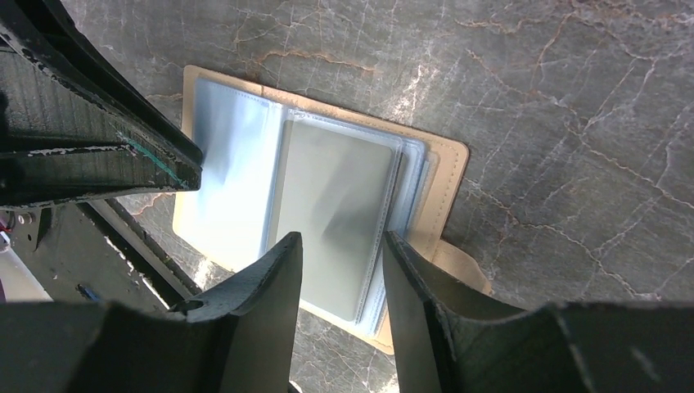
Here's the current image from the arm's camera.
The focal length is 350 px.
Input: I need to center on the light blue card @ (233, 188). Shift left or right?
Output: Left, that's it.
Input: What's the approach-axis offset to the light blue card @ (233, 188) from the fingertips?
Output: Still 4.5 cm.
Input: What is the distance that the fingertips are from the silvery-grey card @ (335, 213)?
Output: Roughly 1.9 cm.
